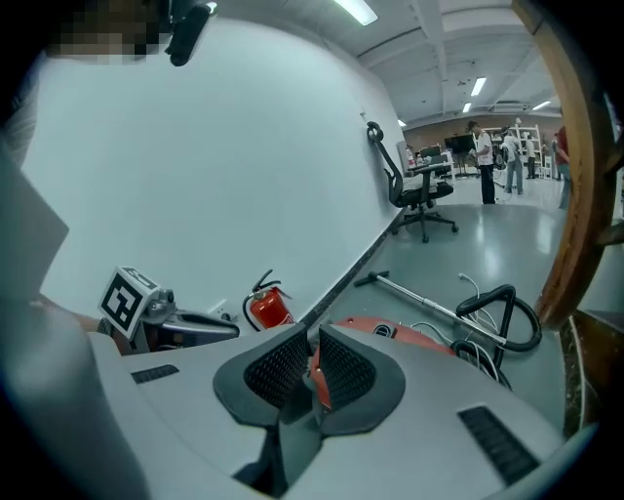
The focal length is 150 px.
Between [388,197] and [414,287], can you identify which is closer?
[414,287]

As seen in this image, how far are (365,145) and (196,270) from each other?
5.085ft

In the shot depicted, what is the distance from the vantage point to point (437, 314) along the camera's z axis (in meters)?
0.571

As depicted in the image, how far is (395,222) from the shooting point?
159.5cm

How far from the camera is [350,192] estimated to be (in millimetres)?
1016

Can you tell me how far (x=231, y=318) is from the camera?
52.6 centimetres

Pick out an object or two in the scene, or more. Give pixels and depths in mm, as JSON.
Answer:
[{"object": "metal wand", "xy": [419, 299], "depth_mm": 631}, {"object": "vacuum cleaner", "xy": [396, 334], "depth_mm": 231}]

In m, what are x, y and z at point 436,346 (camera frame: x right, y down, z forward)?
(0.214, 0.167, 0.185)

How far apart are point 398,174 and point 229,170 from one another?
4.130 feet

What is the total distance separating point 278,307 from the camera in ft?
1.768

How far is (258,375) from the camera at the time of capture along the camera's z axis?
0.063m

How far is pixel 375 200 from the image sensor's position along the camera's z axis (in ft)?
4.212

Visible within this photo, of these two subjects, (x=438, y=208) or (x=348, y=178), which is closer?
(x=348, y=178)

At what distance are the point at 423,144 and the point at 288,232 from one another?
6.904 meters

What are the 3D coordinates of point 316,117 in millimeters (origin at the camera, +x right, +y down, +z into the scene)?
(15, -859, 757)

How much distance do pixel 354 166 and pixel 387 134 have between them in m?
1.241

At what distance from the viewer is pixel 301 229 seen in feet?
2.483
